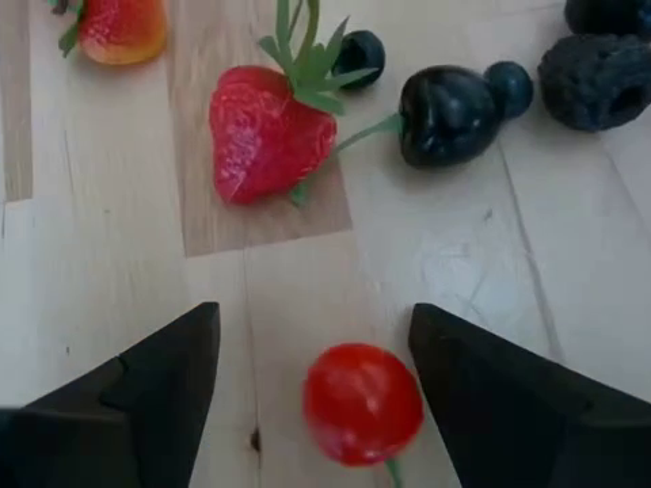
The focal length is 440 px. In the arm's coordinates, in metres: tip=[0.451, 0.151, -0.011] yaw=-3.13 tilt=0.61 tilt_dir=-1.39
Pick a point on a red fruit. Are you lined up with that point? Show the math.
Red fruit: at (361, 395)
Where the gripper would land, going straight down: (318, 321)
Offset right in the picture ≈ 0.009 m
Offset up in the picture ≈ -0.016 m
Picture right, in the arm's axes = (cos(yaw), sin(yaw)) = (cos(-3.13), sin(-3.13)) = (-1.000, -0.012)
Picture up, in the arm's axes = (-sin(yaw), cos(yaw)) = (0.012, -1.000)
Move = offset right × picture right + offset up × picture up = 0.009 × (-1.000, -0.012) + (-0.016) × (0.012, -1.000) = (-0.009, 0.016) m
New position = tip + move = (0.451, 0.151) + (-0.009, 0.016) = (0.442, 0.167) m
Length of the move = √((-0.009)² + 0.016²) = 0.018 m
Lined up (within 0.02 m)? 0.018 < 0.02, so yes
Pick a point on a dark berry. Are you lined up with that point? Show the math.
Dark berry: at (602, 69)
Where the gripper would land, going straight down: (318, 321)
Offset right in the picture ≈ 0.065 m
Offset up in the picture ≈ 0.054 m
Picture right, in the arm's axes = (cos(yaw), sin(yaw)) = (cos(-3.13), sin(-3.13)) = (-1.000, -0.012)
Picture up, in the arm's axes = (-sin(yaw), cos(yaw)) = (0.012, -1.000)
Move = offset right × picture right + offset up × picture up = 0.065 × (-1.000, -0.012) + 0.054 × (0.012, -1.000) = (-0.064, -0.055) m
New position = tip + move = (0.451, 0.151) + (-0.064, -0.055) = (0.387, 0.096) m
Length of the move = √((-0.064)² + (-0.055)²) = 0.084 m
Lined up (within 0.02 m)? 0.084 ≥ 0.02, so no
